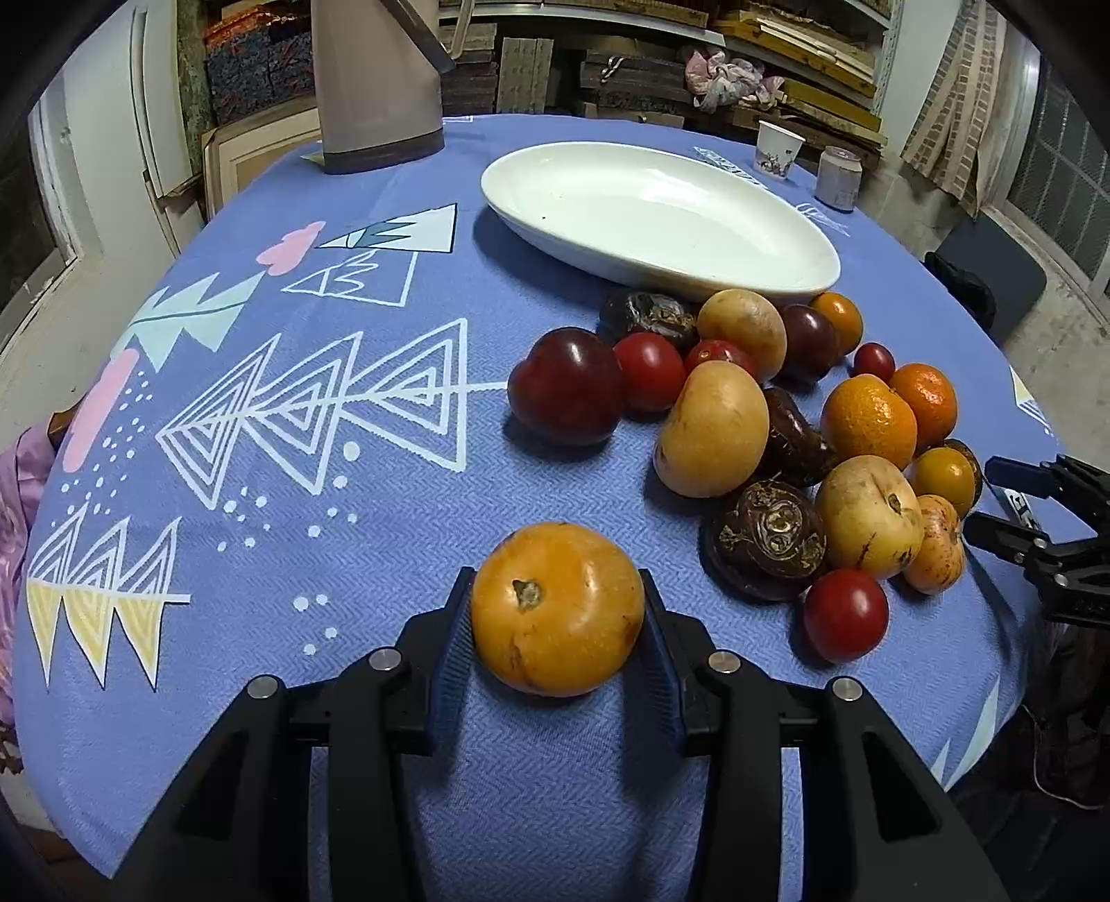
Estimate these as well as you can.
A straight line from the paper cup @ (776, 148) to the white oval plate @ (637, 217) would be 40.0 cm long.
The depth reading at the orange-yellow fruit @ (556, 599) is 9.1 cm.
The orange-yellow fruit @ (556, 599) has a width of 4.2 cm.
